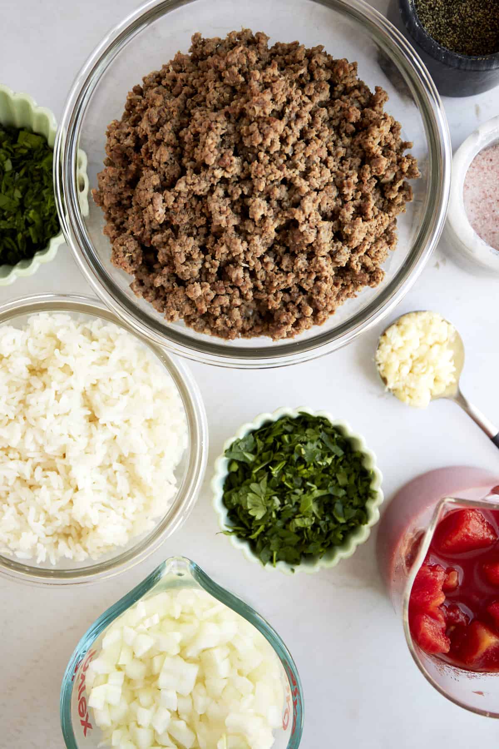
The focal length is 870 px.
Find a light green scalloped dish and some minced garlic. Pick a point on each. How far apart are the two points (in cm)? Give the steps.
Light green scalloped dish: pixel (334, 551), depth ≈ 49.9 cm
Minced garlic: pixel (417, 357), depth ≈ 50.8 cm
Gap in the image plane ≈ 12.2 cm
Depth gap = 50.8 − 49.9 = 0.9 cm
Distance = √(gap in the image plane² + depth gap²) = √(12.2² + 0.9²) = 12.2 cm
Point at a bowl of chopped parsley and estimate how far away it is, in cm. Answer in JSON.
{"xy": [296, 490], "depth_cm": 49.3}
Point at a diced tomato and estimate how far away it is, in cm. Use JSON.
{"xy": [428, 589], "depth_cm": 44.9}
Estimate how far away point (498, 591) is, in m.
0.459
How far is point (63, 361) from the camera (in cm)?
46.8
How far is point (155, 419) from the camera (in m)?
0.484
